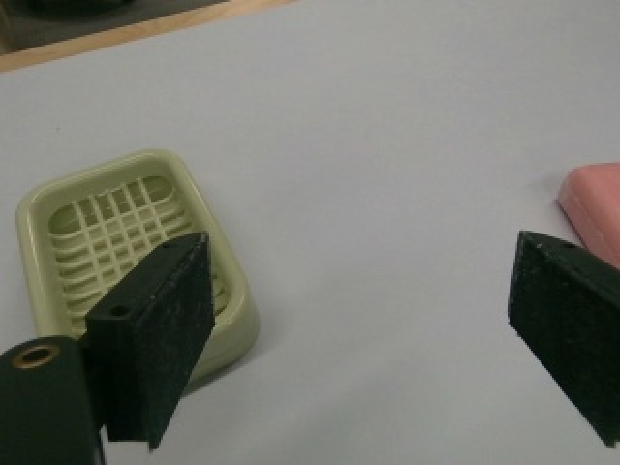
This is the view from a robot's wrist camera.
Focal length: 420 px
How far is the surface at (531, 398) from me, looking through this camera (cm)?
About 18.6cm.

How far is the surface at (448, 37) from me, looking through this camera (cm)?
About 36.9cm.

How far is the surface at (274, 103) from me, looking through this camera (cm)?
About 31.1cm.

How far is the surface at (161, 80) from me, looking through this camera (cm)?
About 32.7cm.

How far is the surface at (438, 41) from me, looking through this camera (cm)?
About 36.5cm.

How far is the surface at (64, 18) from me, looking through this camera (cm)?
About 151.0cm.

